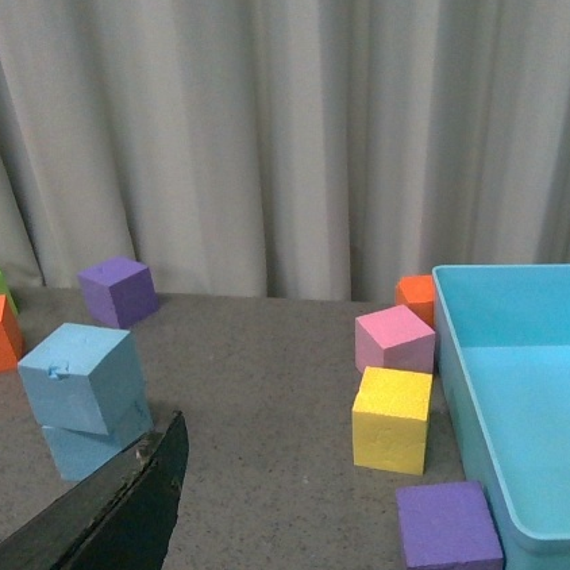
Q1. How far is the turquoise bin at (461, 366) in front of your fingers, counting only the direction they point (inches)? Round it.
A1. ~10 in

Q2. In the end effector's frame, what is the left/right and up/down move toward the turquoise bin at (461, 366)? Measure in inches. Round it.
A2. right: 3 in; down: 7 in

